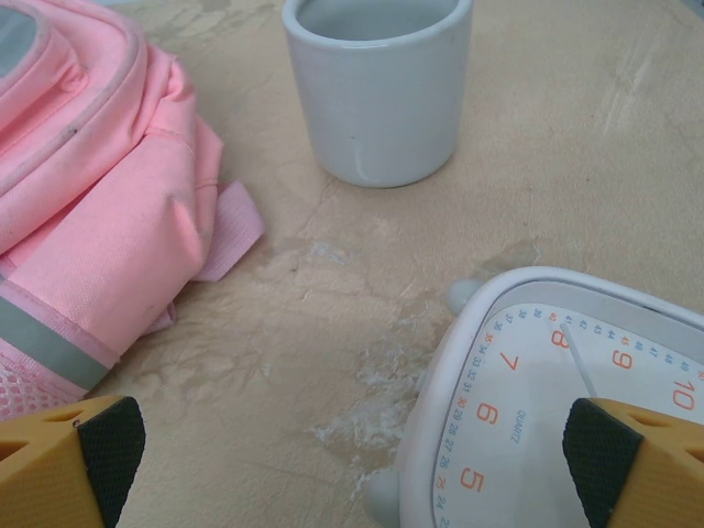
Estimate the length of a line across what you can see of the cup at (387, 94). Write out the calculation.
Actual size: about 7.1 cm
Endpoints: (298, 94), (463, 94)
Apparent size = 463 - 298 = 165 px
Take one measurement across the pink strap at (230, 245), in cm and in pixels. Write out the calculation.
Actual size: about 4.3 cm
Endpoints: (220, 279), (247, 194)
Apparent size = sqrt((247 - 220)^2 + (279 - 194)^2) = 89 px
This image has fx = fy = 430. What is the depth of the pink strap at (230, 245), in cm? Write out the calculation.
Distance from the camera = focal length * actual size / apparent size = 430 * 4.3 / 89 = 20.8 cm
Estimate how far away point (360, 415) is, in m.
0.147
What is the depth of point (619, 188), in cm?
19.6
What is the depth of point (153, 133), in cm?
17.1
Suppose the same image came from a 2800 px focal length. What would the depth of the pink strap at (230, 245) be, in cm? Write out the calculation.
Distance from the camera = focal length * actual size / apparent size = 2800 * 4.3 / 89 = 135.3 cm
